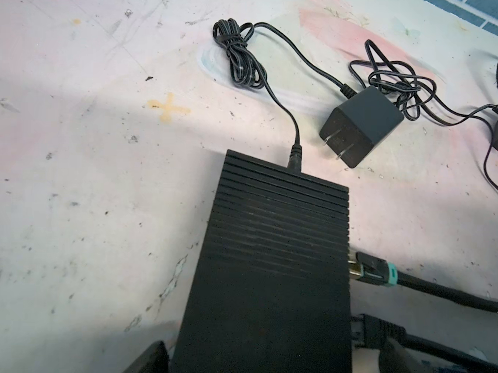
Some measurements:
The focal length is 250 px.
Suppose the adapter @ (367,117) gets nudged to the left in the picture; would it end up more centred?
Yes.
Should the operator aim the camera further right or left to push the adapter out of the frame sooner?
Left.
